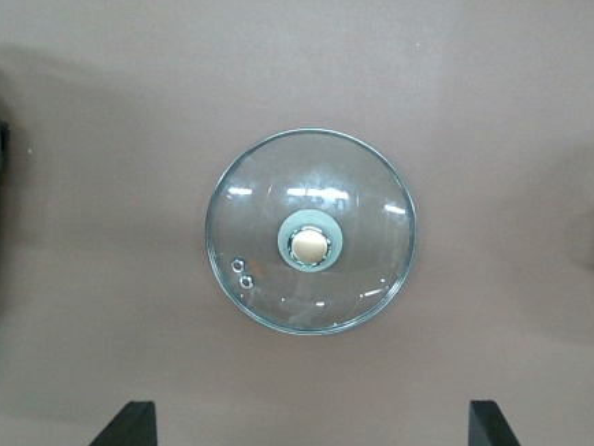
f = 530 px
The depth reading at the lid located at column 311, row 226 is 56 centimetres.
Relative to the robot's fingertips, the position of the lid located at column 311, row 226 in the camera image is higher.
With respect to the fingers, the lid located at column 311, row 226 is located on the left.
